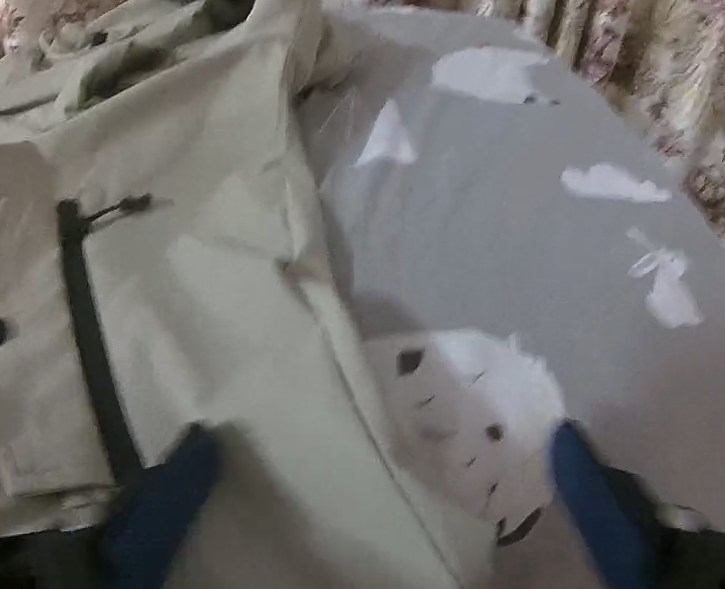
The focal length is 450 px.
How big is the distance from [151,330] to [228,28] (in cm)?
31.5

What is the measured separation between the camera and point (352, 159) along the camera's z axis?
23.4cm

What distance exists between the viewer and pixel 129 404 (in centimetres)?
13.3

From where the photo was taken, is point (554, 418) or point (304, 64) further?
point (304, 64)

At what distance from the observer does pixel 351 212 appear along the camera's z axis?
0.667 ft

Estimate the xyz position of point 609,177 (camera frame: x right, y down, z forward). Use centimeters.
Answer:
(15.3, -7.4, 24.5)

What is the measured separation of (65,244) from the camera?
0.578 feet

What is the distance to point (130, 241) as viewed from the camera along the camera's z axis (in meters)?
0.18

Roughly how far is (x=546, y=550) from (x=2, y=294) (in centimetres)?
22.8

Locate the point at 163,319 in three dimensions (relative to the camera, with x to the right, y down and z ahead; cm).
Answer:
(-7.3, 0.9, 15.4)

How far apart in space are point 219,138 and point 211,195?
0.132 feet

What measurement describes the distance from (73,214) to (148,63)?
0.520 ft

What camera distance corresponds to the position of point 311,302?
15.6 cm

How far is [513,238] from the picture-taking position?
19.9 centimetres

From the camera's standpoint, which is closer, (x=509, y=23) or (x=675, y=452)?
(x=675, y=452)

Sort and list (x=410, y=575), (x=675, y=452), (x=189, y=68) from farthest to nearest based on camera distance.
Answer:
(x=189, y=68) → (x=675, y=452) → (x=410, y=575)

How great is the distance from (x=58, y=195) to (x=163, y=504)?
0.619ft

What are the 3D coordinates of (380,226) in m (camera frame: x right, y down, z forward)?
(0.008, -0.030, 0.199)

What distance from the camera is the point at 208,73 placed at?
22.4 centimetres

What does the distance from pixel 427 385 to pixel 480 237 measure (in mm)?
82

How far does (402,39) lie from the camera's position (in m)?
0.38

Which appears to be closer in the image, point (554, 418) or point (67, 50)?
point (554, 418)

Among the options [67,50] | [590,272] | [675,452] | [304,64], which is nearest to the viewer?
[675,452]
